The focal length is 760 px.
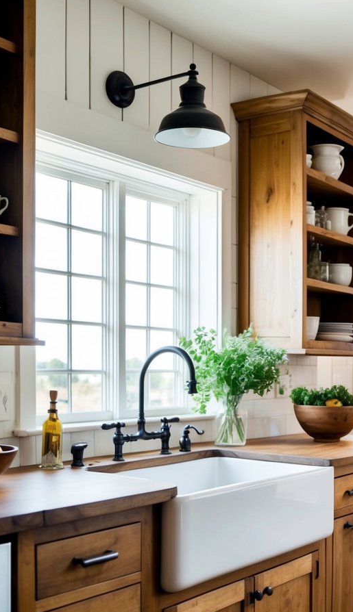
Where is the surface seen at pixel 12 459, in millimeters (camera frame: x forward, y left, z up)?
(1982, 434, -407)

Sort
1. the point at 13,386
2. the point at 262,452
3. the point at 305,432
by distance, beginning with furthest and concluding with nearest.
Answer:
the point at 305,432, the point at 262,452, the point at 13,386

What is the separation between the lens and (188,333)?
3494 millimetres

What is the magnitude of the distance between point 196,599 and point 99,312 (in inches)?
52.5

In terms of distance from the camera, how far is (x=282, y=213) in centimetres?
353

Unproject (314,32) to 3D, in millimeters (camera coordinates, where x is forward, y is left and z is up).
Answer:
(3303, -586, 1160)

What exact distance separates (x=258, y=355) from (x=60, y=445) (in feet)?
3.24

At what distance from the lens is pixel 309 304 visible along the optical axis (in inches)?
160

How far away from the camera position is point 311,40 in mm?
3385

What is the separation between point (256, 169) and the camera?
11.9 feet

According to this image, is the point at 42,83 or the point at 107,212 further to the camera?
the point at 107,212

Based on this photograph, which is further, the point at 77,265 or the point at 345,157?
the point at 345,157

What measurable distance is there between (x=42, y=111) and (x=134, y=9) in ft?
2.42

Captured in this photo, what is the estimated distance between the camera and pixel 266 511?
7.58ft

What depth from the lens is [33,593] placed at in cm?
161

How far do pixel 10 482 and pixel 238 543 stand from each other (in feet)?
2.23

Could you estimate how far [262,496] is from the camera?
7.51 feet

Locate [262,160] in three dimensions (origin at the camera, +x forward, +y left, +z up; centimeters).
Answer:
(362, -41, 68)

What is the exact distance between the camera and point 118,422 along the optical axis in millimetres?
2604

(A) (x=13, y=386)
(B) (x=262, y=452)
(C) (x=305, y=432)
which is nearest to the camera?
(A) (x=13, y=386)

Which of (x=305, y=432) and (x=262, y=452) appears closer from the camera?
(x=262, y=452)

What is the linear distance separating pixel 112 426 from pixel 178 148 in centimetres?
124

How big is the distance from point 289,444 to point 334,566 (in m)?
0.62
